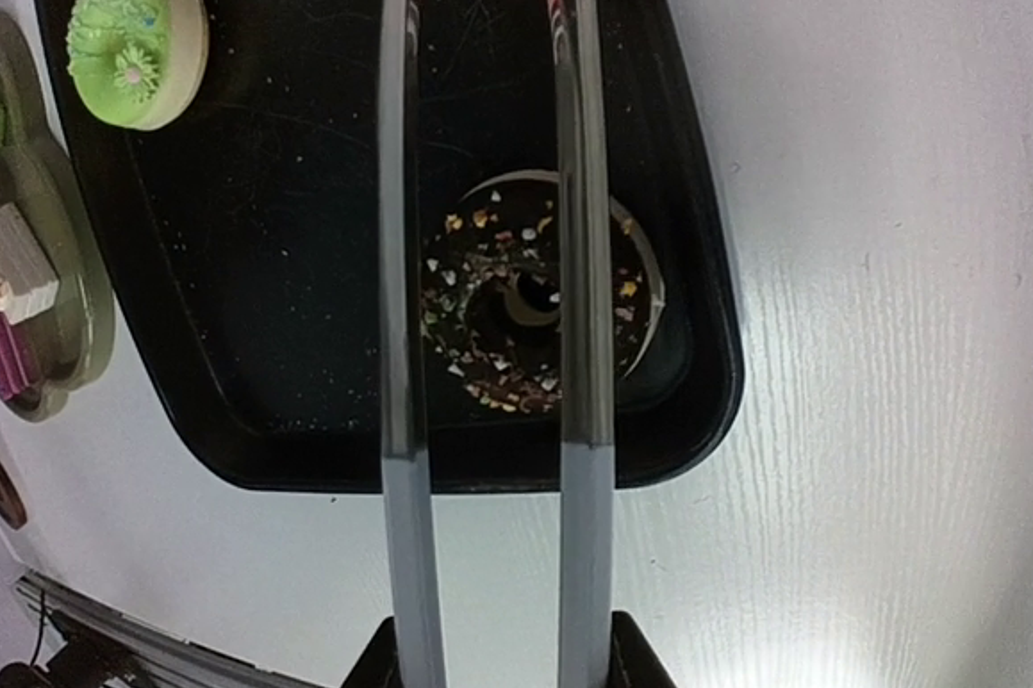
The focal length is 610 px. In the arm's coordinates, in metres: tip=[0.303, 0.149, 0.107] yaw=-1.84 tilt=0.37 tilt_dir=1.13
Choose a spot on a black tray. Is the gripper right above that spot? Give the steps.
Black tray: at (232, 214)
Spot straight below the gripper: (507, 645)
Gap right in the picture ≈ -0.157 m
Gap up in the picture ≈ 0.042 m
Picture right, in the arm's axes = (cos(yaw), sin(yaw)) = (cos(-1.84), sin(-1.84)) = (-0.266, -0.964)
Picture up, in the arm's axes = (-sin(yaw), cos(yaw)) = (0.964, -0.266)
Move = gap right * picture right + gap up * picture up = -0.157 * (-0.266, -0.964) + 0.042 * (0.964, -0.266) = (0.082, 0.140) m
New position = tip + move = (0.303, 0.149) + (0.082, 0.140) = (0.385, 0.289) m
Distance to move = sqrt(0.082^2 + 0.140^2) = 0.162 m
Lined up (within 0.02 m)? 0.162 >= 0.02, so no
